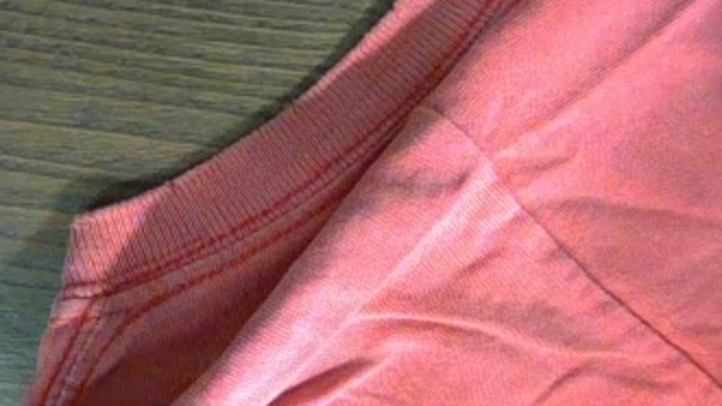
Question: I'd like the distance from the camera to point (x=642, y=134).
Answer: 0.168 m

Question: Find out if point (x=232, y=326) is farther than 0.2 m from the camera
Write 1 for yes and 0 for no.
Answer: 0

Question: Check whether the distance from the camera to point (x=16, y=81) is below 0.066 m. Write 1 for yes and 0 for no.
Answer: 0

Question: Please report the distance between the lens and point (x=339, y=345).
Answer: 0.161 m

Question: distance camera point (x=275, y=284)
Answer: 0.155 m

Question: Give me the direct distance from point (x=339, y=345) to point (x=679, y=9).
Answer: 0.106 m

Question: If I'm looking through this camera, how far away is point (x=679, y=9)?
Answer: 0.165 m

